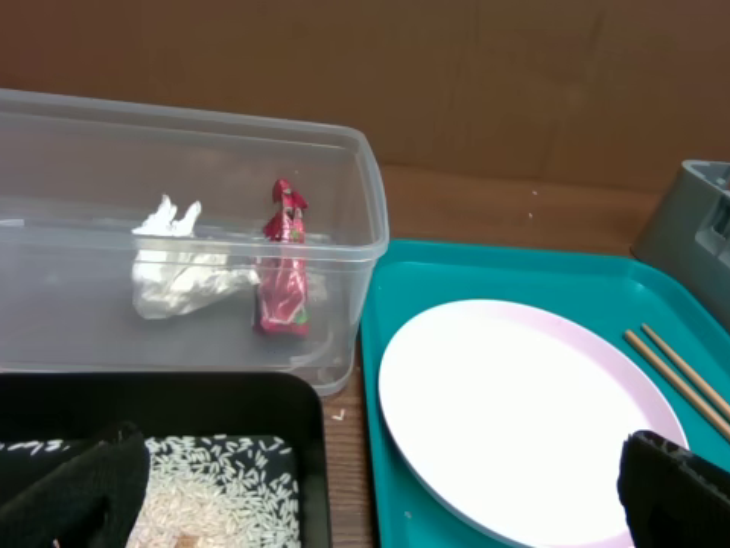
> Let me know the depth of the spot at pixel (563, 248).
0.504 metres
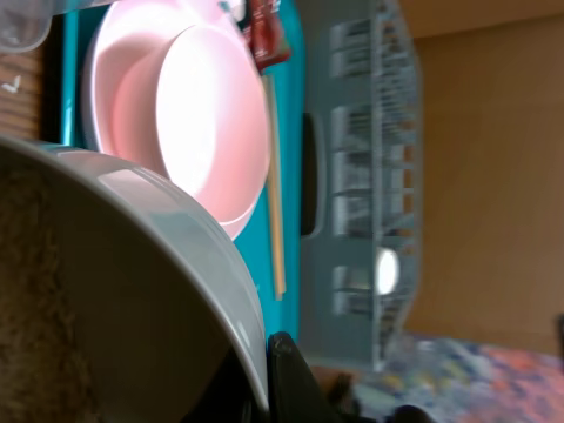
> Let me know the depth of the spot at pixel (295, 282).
0.456 metres
